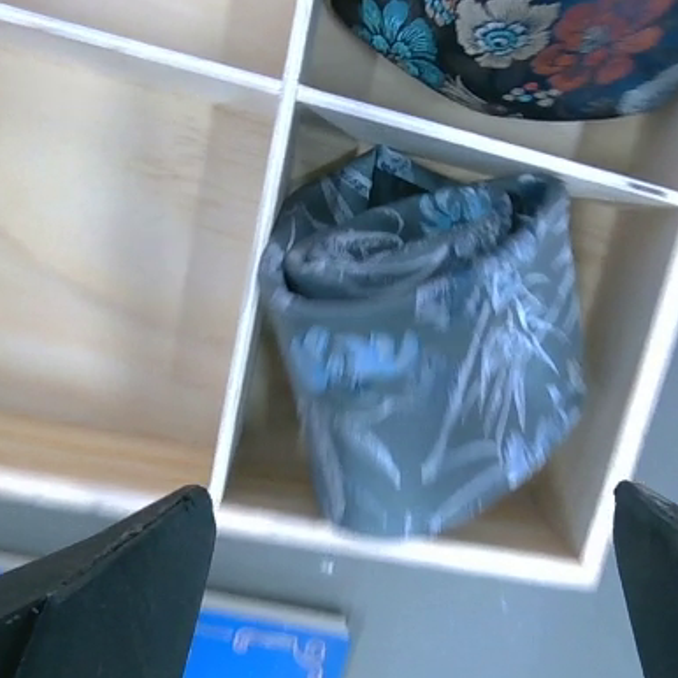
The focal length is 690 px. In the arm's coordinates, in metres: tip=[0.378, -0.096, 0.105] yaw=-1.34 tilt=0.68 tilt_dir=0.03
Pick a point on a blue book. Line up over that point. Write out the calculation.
Blue book: at (266, 664)
Where the gripper would land: (400, 479)
Offset right in the image ≈ -0.040 m
Offset up in the image ≈ -0.087 m
Image right, in the arm's axes = (cos(yaw), sin(yaw)) = (cos(-1.34), sin(-1.34)) = (0.229, -0.973)
Image up, in the arm's axes = (-sin(yaw), cos(yaw)) = (0.973, 0.229)
Move = offset right × image right + offset up × image up = -0.040 × (0.229, -0.973) + (-0.087) × (0.973, 0.229) = (-0.094, 0.019) m
Target = tip + move = (0.378, -0.096) + (-0.094, 0.019) = (0.284, -0.077) m
Length of the move = √((-0.094)² + 0.019²) = 0.096 m
Lined up before the move (within 0.02 m)? 0.096 ≥ 0.02, so no
